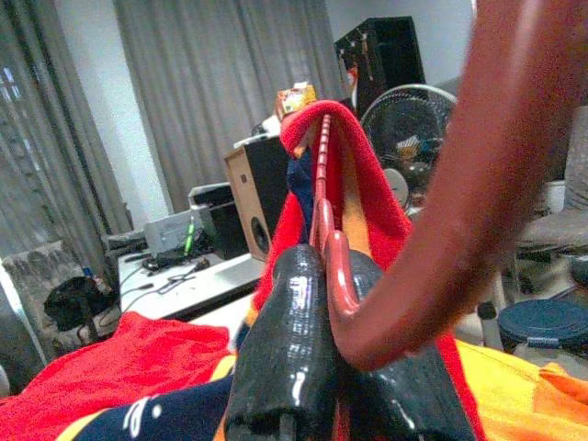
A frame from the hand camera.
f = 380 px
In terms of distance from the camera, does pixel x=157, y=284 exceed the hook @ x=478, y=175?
Yep.
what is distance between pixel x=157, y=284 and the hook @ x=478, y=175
126.7 cm.
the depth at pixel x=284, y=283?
7.3 cm.
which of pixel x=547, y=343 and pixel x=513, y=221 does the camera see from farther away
Pixel x=547, y=343.
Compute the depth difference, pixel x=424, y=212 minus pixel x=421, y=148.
-83.0 cm.
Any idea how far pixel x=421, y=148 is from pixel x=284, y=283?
88.3 cm.
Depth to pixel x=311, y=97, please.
108.8 cm.
